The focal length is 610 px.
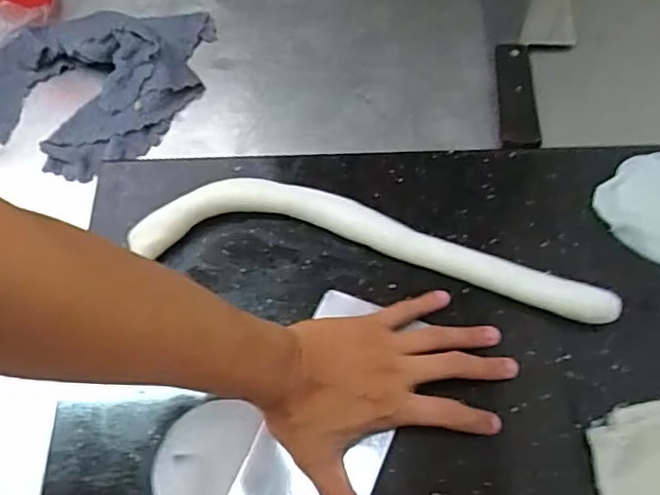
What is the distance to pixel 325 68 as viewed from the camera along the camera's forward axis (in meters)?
0.60

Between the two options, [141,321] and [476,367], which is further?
[476,367]

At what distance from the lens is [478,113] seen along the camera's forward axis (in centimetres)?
56.5

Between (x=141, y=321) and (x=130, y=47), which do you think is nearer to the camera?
(x=141, y=321)

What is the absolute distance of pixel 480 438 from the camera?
44.1 centimetres

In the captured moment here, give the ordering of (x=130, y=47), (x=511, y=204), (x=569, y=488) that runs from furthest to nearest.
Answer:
1. (x=130, y=47)
2. (x=511, y=204)
3. (x=569, y=488)

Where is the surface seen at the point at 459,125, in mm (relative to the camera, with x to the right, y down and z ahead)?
(119, -112, 559)

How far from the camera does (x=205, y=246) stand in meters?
0.51

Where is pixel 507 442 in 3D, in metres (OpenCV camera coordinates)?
(0.127, 0.140, 0.437)

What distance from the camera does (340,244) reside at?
49.9cm

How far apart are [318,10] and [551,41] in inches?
9.45

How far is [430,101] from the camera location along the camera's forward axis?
22.86 inches

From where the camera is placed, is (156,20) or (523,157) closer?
(523,157)

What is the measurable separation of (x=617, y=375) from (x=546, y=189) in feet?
0.53

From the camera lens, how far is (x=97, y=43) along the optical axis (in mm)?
590

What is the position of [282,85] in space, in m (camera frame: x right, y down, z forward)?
(-0.047, -0.161, 0.601)

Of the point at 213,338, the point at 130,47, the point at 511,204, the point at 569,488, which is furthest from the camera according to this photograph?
the point at 130,47

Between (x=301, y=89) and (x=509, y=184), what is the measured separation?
22.2 cm

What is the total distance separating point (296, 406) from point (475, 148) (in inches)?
11.00

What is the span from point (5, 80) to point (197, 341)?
17.17 inches

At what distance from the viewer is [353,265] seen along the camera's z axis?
493 mm

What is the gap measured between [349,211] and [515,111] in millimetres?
191

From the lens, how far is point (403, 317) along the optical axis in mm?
459
